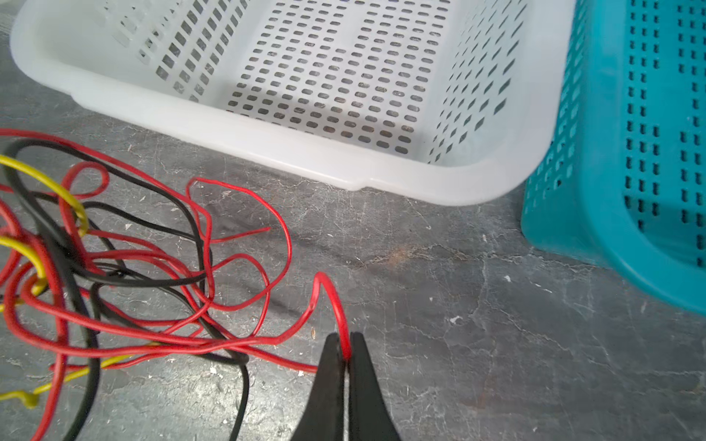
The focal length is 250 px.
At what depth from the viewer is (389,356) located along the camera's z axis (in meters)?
0.17

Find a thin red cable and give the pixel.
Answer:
[324,276]

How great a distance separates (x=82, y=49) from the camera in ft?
0.48

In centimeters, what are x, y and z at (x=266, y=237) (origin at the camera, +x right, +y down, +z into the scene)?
(-6.5, 1.8, 20.1)

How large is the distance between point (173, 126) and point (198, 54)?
0.489ft

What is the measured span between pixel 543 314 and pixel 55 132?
0.46m

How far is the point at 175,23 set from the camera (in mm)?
192

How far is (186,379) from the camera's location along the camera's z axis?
0.589 ft

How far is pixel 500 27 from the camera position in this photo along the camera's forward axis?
140 millimetres

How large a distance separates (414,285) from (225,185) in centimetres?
17.4

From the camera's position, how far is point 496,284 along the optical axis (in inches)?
7.04

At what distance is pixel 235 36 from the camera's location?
23.8 centimetres

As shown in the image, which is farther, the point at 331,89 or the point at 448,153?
the point at 331,89

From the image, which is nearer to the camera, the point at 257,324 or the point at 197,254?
the point at 257,324

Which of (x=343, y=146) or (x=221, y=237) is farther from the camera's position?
(x=221, y=237)

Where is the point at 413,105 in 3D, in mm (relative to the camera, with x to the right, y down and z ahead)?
(58, -88, 215)

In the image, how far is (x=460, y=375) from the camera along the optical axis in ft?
0.55

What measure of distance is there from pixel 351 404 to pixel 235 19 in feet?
0.98
